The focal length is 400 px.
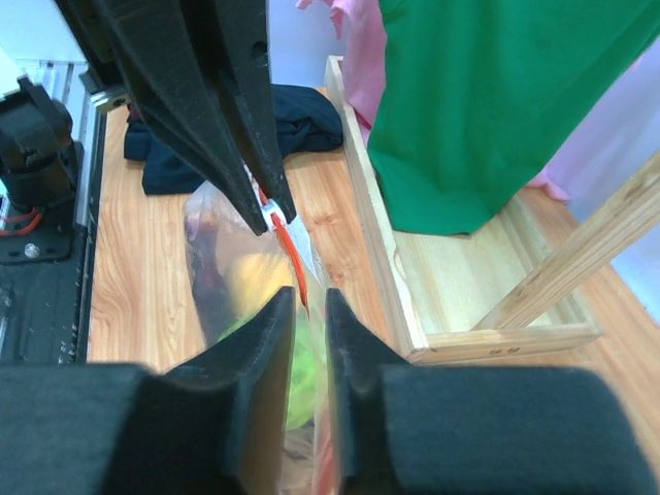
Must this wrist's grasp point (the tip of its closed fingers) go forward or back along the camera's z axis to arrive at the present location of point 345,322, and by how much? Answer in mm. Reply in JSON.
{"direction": "back", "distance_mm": 40}

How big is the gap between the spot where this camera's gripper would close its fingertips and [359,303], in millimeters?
342

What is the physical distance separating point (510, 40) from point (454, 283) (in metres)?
0.28

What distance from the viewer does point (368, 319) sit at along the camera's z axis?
474mm

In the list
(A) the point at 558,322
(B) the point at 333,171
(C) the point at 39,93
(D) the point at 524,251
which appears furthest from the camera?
(B) the point at 333,171

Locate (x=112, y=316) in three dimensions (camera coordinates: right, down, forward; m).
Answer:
(-0.226, 0.075, 0.420)

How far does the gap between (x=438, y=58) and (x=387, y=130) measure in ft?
0.38

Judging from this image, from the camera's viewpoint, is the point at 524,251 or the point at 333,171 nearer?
the point at 524,251

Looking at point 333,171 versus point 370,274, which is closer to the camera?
point 370,274

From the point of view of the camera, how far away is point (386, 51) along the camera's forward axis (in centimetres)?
43.6

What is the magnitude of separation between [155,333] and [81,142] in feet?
1.05

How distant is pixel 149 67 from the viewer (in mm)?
130

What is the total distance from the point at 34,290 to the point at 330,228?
0.35 meters

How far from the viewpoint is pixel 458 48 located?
42.5cm

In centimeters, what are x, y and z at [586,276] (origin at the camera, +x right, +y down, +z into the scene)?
(23.6, 2.9, 36.1)

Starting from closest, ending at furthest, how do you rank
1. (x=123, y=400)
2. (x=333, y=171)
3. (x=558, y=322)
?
(x=123, y=400)
(x=558, y=322)
(x=333, y=171)

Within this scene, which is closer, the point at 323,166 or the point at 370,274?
the point at 370,274

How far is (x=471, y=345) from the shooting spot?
418mm

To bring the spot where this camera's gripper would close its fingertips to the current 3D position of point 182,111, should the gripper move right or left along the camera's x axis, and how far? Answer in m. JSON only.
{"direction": "left", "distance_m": 0.047}

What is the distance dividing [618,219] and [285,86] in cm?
50.7

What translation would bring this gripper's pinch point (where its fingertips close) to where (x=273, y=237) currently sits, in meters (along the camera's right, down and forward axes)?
(-0.020, -0.023, 0.052)

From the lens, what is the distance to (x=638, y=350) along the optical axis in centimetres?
51.4

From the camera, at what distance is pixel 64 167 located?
19.04 inches

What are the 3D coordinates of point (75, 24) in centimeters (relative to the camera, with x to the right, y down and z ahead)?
(-8.8, -7.7, 13.9)

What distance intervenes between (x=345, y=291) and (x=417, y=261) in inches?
4.37

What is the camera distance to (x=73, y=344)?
0.40 metres

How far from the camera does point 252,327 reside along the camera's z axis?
0.346 feet
